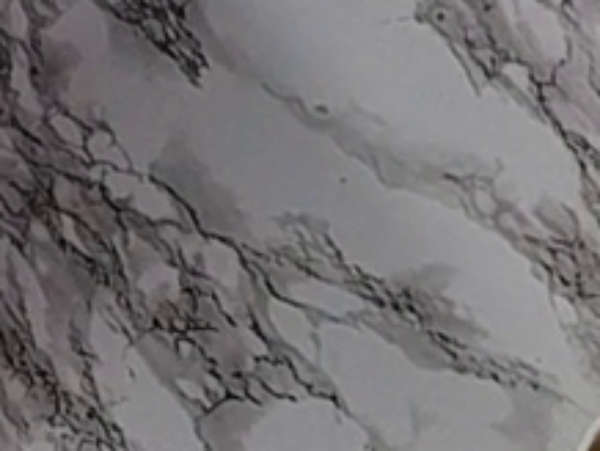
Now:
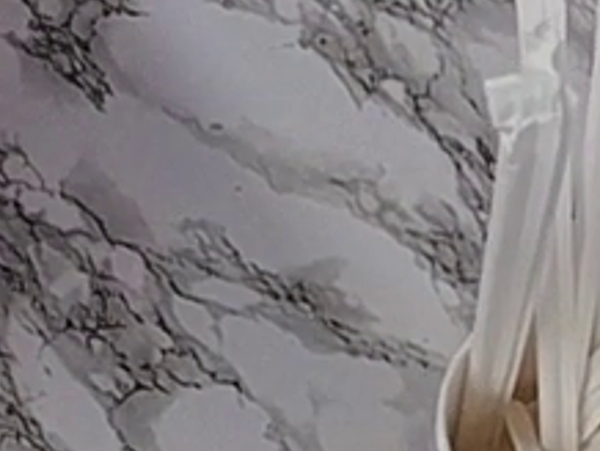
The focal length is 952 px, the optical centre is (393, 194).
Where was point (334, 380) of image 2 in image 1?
[438, 399]
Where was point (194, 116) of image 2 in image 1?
[297, 96]
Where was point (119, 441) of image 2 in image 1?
out of view
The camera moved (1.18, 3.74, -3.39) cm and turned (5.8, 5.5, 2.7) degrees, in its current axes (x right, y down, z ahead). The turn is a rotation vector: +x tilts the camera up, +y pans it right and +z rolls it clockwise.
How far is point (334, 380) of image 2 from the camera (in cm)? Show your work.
Match in image 1: (438, 399)
Lens distortion: small
Without the rotation = (438, 399) rotated by (-5.8, -5.5, -2.7) degrees = (359, 502)
Shift in y = 502 - 380 = 122 px
Pixels from centre = 502 - 194 = 308 px
Depth = (focal length * move down - pixels from centre * move ahead) / shift = (952 * 3.74 - 308 * (-3.39)) / 122 = (3560.48 - (-1044.12)) / 122 = 4604.6 / 122 = 37.7 cm
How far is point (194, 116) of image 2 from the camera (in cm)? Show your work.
Match in image 1: (297, 96)
Lens distortion: small
Without the rotation = (297, 96) rotated by (-5.8, -5.5, -2.7) degrees = (202, 199)
Shift in y = 199 - 116 = 83 px
Pixels from centre = 199 - 194 = 5 px
Depth = (focal length * move down - pixels from centre * move ahead) / shift = (952 * 3.74 - 5 * (-3.39)) / 83 = (3560.48 - (-16.95)) / 83 = 3577.43 / 83 = 43.1 cm
